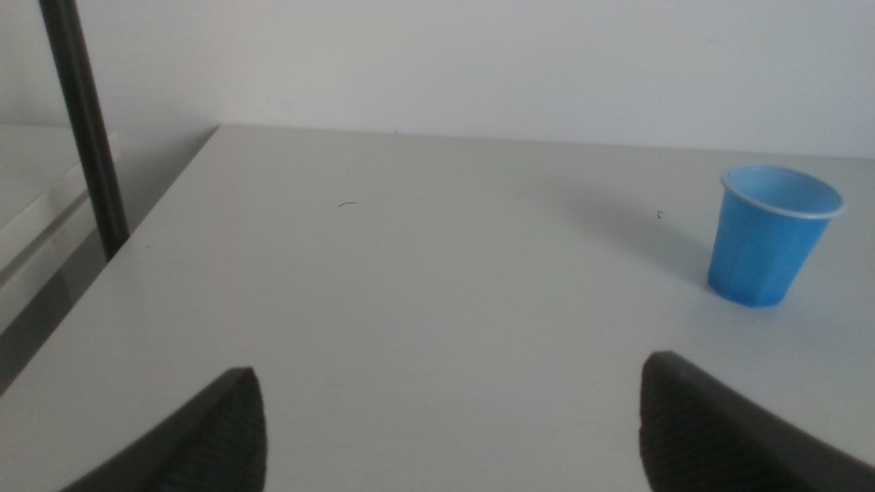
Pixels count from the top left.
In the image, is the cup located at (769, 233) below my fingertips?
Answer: No.
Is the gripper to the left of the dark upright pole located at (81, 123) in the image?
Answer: No.
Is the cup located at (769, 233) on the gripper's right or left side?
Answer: Hmm, right.
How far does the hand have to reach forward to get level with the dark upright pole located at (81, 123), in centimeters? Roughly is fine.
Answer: About 28 centimeters along the axis.
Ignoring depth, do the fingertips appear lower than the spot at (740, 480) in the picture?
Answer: No.
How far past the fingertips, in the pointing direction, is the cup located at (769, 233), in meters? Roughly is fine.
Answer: 0.25 meters along the approach axis.
